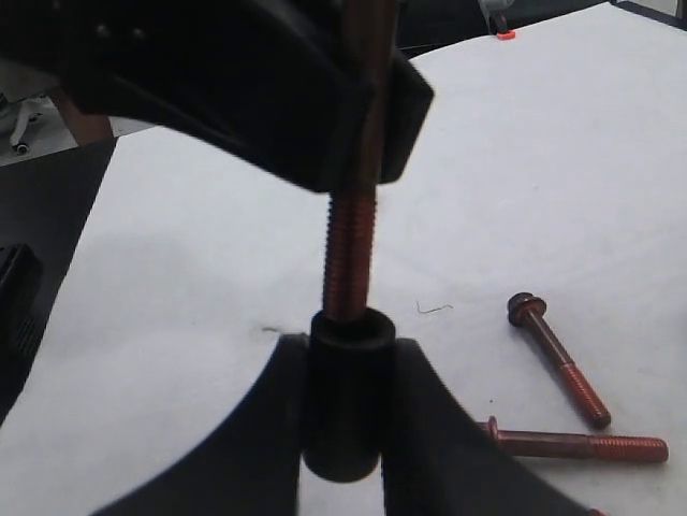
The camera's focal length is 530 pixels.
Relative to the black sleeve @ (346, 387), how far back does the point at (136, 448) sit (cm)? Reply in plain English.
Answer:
The point at (136, 448) is 16.7 cm farther back.
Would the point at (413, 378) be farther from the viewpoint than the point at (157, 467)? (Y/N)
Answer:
N.
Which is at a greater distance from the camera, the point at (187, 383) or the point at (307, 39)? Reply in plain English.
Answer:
The point at (187, 383) is more distant.
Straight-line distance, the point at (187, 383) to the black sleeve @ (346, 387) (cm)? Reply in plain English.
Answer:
Somewhere around 22.0 cm.
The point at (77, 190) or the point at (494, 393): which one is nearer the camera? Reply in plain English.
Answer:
the point at (494, 393)
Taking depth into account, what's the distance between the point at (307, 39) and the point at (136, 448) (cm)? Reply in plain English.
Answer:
Straight line: 25.0 cm.
